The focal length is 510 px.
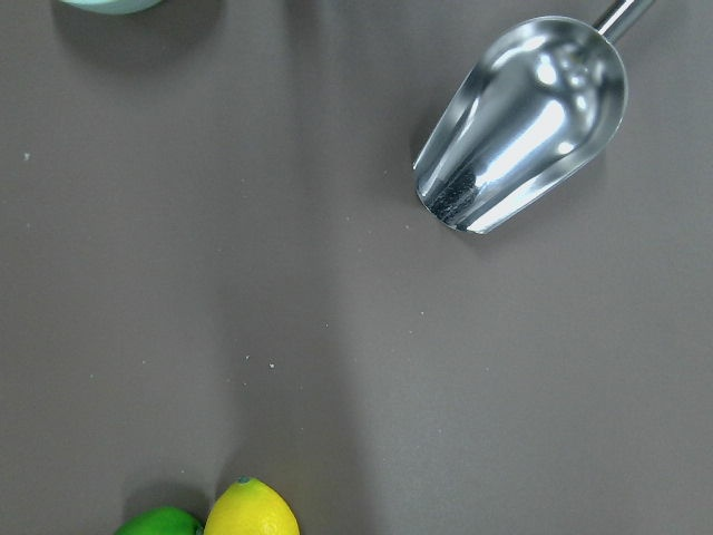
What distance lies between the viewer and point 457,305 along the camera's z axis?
1.228ft

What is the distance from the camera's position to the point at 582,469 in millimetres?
370

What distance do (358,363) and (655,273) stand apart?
22.1 centimetres

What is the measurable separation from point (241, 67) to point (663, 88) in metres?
0.303

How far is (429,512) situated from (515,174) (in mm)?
251

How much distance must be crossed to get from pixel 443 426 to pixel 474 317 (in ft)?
0.272

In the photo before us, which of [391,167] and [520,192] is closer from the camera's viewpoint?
[520,192]

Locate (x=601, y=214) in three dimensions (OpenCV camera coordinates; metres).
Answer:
(0.172, -0.036, 0.365)

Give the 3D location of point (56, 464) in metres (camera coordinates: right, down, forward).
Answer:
(-0.235, 0.155, 0.400)

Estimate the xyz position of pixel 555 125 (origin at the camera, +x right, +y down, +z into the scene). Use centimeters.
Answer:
(13.1, -9.4, 34.3)

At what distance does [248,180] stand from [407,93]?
0.132 meters

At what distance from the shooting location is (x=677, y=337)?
363mm

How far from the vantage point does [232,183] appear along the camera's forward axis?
1.262 feet

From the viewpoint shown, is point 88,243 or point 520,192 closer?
point 520,192

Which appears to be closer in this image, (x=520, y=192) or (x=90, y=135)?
(x=520, y=192)

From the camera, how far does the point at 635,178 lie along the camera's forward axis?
0.363 m

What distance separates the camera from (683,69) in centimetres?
35.9

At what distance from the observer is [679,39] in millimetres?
359

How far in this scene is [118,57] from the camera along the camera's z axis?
389 millimetres

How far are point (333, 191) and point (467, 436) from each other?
20.4 centimetres

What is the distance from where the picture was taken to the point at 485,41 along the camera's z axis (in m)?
0.370
